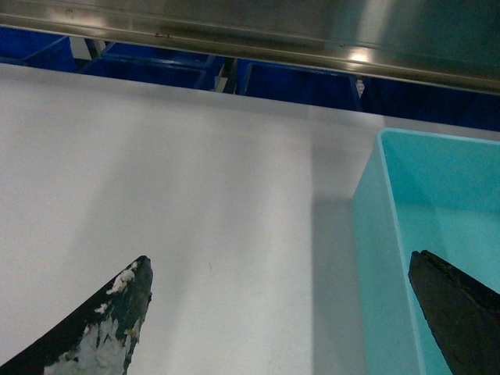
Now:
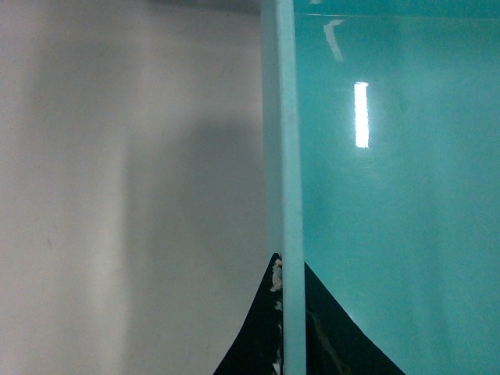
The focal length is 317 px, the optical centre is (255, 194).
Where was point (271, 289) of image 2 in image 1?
on the gripper
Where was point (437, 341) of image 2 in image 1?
out of view
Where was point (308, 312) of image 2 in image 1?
on the gripper
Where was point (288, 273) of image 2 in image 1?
moved
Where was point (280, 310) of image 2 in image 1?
on the gripper
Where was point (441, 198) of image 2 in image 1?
out of view
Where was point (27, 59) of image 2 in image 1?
[203, 153]
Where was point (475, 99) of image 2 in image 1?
out of view
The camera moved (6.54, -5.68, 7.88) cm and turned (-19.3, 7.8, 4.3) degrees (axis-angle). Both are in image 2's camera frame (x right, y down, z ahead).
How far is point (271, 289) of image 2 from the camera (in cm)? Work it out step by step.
Match in image 1: it moves with the camera, so can't triangulate
Depth by eye: about 7.7 cm
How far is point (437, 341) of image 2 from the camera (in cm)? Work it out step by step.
Match in image 1: out of view, so can't triangulate
Depth by eye: about 15.7 cm
